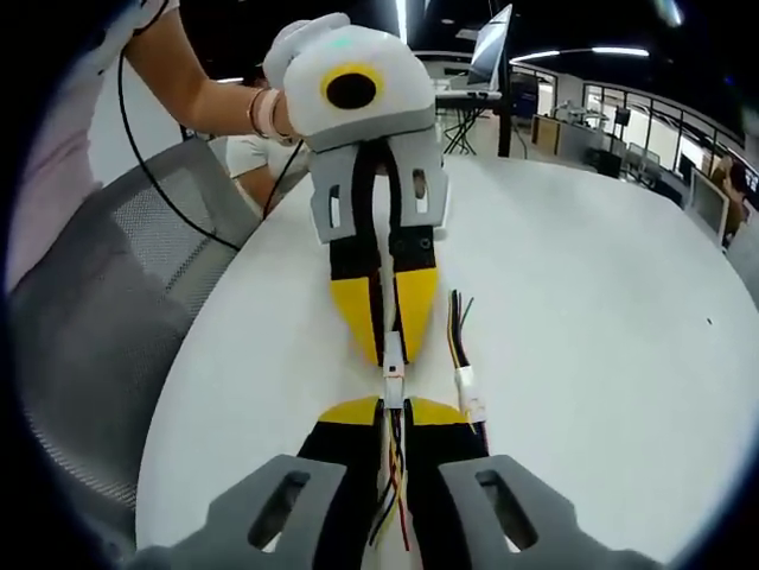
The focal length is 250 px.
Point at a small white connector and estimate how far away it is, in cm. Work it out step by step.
Position in the image: (394, 368)
Endpoints: (393, 331), (393, 409)
Size in pixels = 409 - 331 = 78 px
Physical size: about 4.2 cm
Distance from the camera = focal length * physical size / size in pixels = 250 * 4.2 / 78 = 13.5 cm
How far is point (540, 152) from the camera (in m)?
3.42
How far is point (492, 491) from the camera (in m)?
0.04
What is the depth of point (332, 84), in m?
0.08
